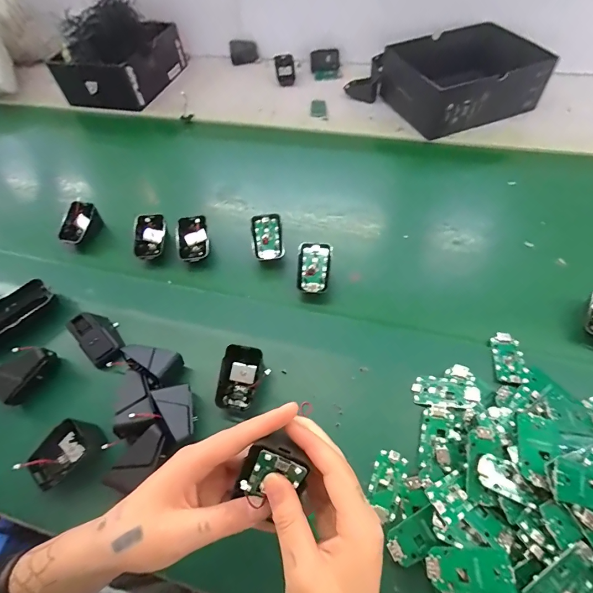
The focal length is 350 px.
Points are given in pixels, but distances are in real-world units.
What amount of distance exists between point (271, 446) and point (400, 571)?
193 mm

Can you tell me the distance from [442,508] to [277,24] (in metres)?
1.029

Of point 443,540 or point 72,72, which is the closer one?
point 443,540

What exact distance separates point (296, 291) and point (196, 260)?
6.03 inches

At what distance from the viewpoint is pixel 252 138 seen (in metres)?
0.743

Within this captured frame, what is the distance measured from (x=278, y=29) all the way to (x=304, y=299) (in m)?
0.781

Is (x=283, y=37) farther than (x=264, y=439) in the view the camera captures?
Yes

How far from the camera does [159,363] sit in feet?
1.301

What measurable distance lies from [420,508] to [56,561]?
28.7cm

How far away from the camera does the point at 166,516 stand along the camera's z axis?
0.228 meters

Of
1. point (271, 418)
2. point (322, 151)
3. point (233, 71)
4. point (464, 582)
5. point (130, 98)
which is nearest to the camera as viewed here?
point (271, 418)

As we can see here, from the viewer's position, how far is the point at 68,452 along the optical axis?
375mm

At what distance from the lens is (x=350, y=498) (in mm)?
218

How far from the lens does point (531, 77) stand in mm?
616

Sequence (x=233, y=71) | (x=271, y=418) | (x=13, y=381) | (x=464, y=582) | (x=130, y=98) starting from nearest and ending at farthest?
(x=271, y=418)
(x=464, y=582)
(x=13, y=381)
(x=130, y=98)
(x=233, y=71)

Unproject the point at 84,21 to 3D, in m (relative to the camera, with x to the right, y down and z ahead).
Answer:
(-0.449, -0.584, 0.771)

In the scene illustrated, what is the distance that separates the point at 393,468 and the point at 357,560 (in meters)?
0.157

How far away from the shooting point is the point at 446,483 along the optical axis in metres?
0.312

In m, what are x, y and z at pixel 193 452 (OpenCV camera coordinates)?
(-0.072, 0.109, 0.246)

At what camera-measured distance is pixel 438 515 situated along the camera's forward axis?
29.5 cm

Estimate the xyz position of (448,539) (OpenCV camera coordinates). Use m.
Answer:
(0.129, 0.205, 0.293)

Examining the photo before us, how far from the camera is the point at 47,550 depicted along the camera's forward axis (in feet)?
0.812

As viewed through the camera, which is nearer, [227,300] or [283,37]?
[227,300]
